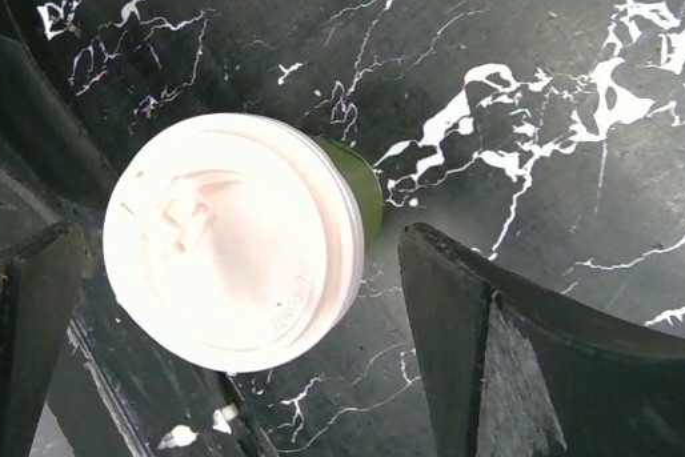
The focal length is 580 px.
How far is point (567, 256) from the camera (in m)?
0.253
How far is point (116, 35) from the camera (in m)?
0.343
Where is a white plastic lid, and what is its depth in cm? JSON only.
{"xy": [232, 237], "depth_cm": 19.1}
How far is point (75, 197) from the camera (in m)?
0.228
